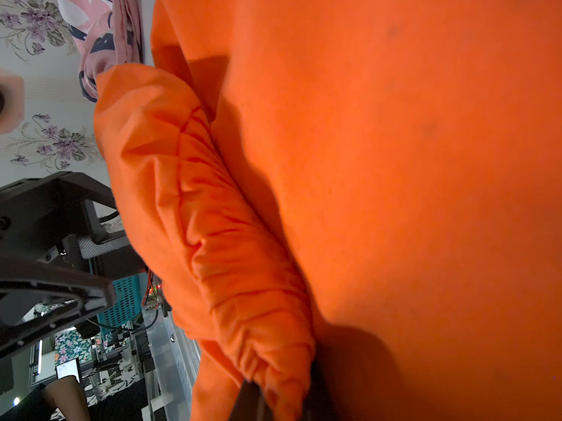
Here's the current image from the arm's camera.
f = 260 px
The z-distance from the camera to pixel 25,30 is 42.1cm.
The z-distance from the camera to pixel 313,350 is 8.3cm.
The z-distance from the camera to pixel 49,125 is 50.1cm.
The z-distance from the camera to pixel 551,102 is 4.1cm.
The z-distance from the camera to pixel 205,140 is 9.7cm.
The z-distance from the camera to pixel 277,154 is 7.4cm.
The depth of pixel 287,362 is 7.3cm.
